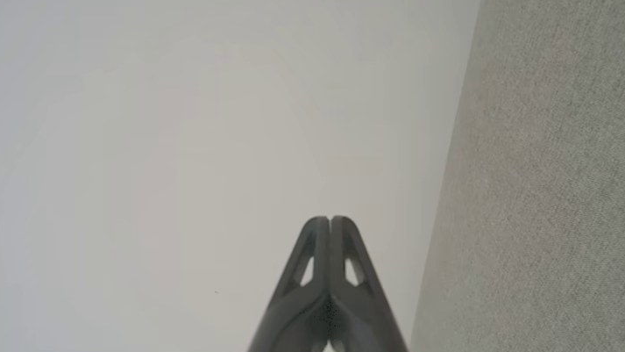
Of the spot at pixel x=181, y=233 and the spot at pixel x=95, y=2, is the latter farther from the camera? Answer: no
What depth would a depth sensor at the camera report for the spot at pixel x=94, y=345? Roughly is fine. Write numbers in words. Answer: eighty-two centimetres
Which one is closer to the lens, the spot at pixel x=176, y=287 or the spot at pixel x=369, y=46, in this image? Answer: the spot at pixel x=369, y=46
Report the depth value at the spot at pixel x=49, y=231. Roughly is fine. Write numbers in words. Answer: seventy-one centimetres
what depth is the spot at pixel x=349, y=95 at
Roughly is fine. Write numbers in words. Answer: sixty-three centimetres
